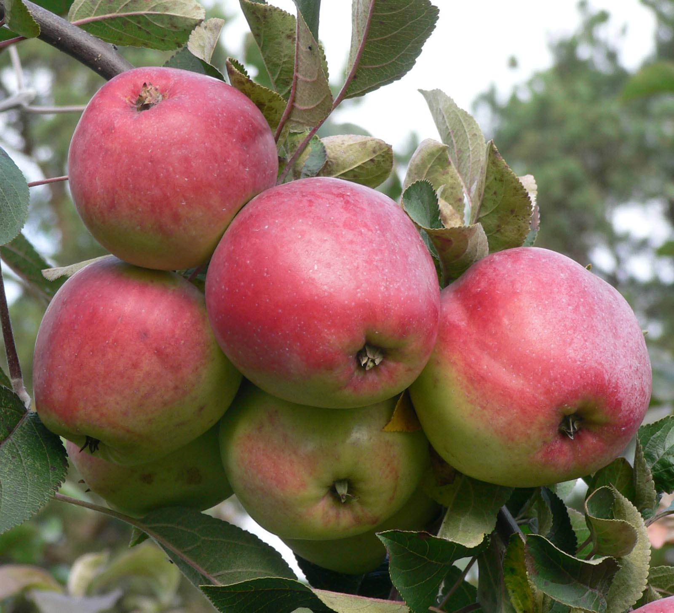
(1) What's the distance to the cluster of apple at [307, 337] from the camera position? Answer in a sentence.
Solution: The camera is 34.1 centimetres from the cluster of apple at [307, 337].
(2) Tell me how wide the apple at [533, 370] is. Tell me briefly.
Solution: The apple at [533, 370]: about 7.8 centimetres.
(3) What's the distance between the cluster of apple at [307, 337] and the green leaf at [212, 547]? Answer in a sentence.
Solution: That's roughly 10.9 centimetres.
(4) What's the range from the camera to the apple at [533, 370]? Tell me briefly.
Solution: 35.6 centimetres, roughly.
